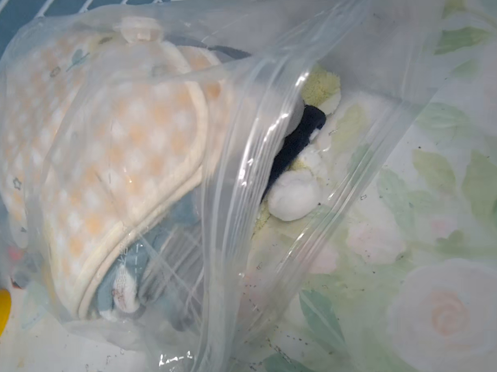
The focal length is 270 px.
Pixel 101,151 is 138 mm above the table.
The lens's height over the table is 254 mm.
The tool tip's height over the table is 158 mm.
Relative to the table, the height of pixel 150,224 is 106 mm.
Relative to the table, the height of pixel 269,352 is 0 mm.
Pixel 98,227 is 124 mm above the table.
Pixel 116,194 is 127 mm above the table.
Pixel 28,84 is 152 mm above the table.
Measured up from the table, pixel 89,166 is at 136 mm.
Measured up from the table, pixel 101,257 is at 116 mm.
